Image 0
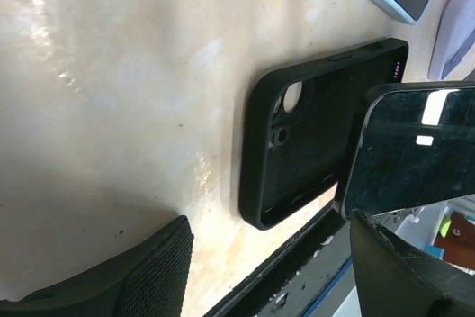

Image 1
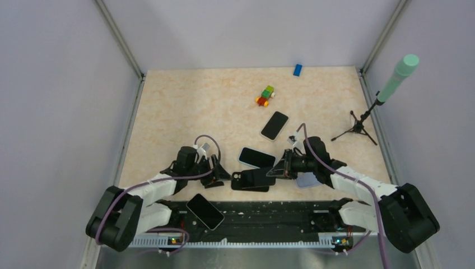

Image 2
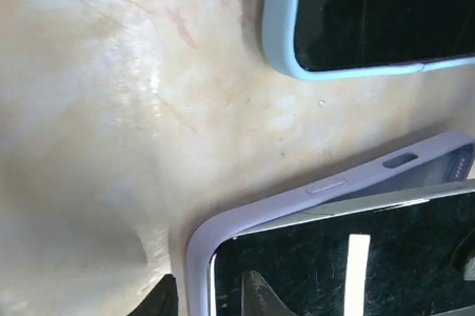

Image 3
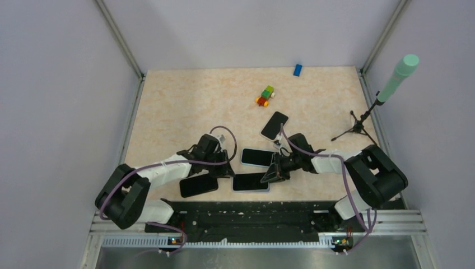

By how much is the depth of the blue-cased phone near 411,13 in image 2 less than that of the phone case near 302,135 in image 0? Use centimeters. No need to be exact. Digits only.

5

